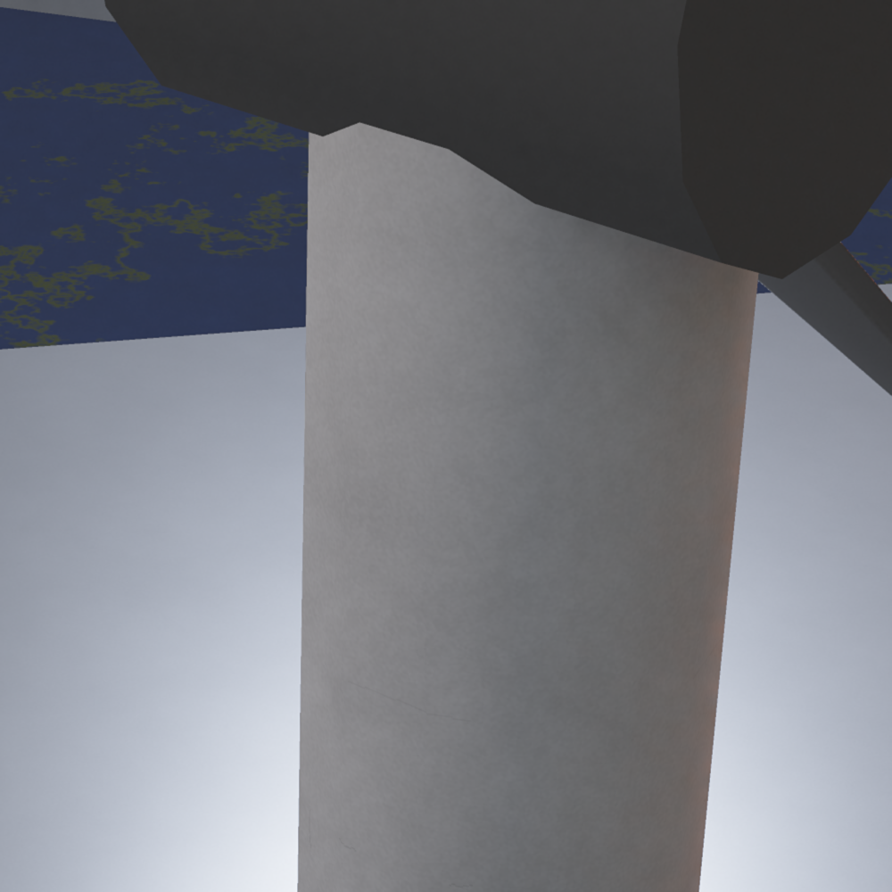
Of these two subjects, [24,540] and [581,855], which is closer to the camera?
[581,855]

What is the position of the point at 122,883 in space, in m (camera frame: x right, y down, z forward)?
(-0.103, 0.139, 0.954)

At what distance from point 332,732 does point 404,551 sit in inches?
1.59

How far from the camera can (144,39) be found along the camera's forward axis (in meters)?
0.417

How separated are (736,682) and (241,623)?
0.598 feet

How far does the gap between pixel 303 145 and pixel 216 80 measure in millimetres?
3065

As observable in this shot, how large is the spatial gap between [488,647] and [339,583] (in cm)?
2.5

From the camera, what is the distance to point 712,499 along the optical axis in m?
0.437

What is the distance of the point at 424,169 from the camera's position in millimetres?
400

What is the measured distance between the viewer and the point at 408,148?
401 mm

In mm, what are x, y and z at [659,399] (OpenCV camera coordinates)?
(30, -7, 418)

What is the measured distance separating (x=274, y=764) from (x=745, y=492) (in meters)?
0.278

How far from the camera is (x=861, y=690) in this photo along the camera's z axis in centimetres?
108.1

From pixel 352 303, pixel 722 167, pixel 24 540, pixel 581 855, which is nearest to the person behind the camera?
pixel 722 167

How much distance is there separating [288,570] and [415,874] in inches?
26.97

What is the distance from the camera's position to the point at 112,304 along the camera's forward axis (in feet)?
10.018

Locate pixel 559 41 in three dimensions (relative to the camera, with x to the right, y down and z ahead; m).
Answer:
(0.014, -0.050, 0.367)

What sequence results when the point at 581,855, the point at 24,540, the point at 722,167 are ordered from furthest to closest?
the point at 24,540
the point at 581,855
the point at 722,167

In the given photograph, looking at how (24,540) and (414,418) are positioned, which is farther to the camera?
(24,540)

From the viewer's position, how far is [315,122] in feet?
1.353

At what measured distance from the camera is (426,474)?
16.59 inches

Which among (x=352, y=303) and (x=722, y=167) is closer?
(x=722, y=167)

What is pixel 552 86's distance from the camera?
0.372 m
